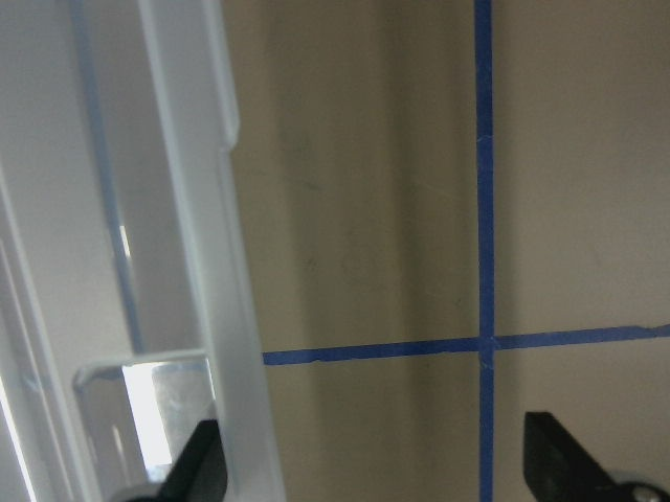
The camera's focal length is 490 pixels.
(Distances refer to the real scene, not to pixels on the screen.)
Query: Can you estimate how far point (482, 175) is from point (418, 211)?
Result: 4.5 cm
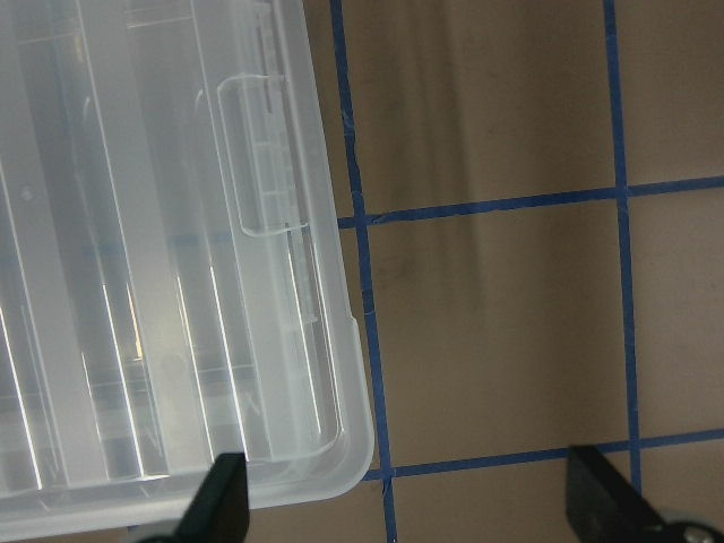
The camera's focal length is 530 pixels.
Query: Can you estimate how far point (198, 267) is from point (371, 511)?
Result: 28.6 cm
